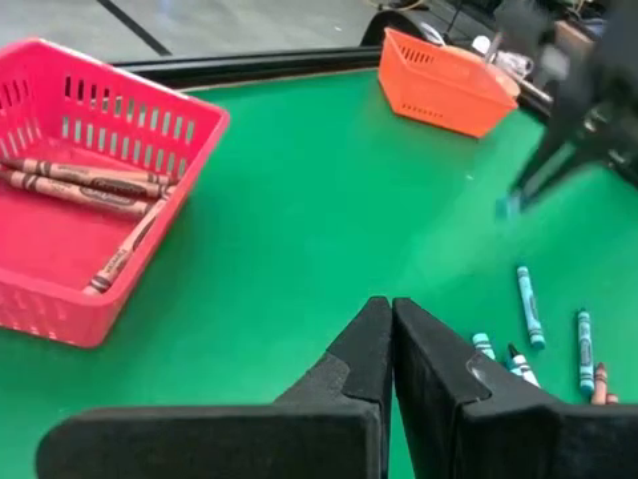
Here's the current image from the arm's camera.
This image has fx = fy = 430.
* **the red basket seen at (48, 200) / the spot at (99, 206) distance:** 2.7 centimeters.
* **the spot at (512, 105) / the spot at (319, 192) distance:** 29.0 centimeters.
* **the spot at (263, 290) / the spot at (245, 378) distance:** 5.6 centimeters.
